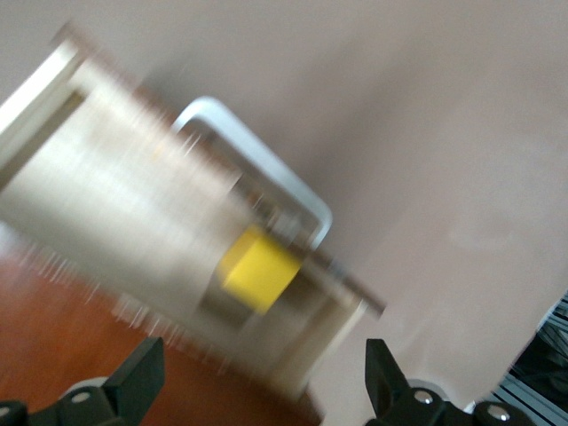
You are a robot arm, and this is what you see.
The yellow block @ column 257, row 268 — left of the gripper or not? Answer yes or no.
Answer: yes
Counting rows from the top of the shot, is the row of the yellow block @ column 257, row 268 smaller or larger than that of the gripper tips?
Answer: smaller
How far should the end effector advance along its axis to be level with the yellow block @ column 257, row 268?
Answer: about 11.9 centimetres
